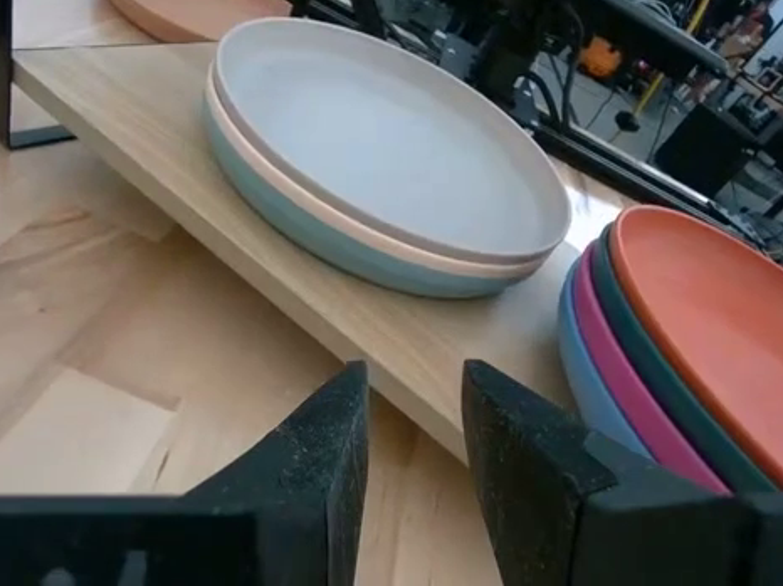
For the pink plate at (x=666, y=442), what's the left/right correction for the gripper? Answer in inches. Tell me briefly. 2.9 inches right, approximately.
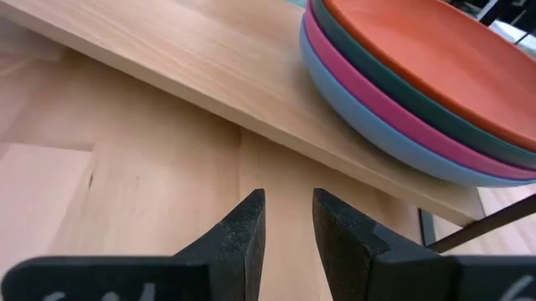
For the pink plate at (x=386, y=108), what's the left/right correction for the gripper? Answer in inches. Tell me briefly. 1.9 inches right, approximately.
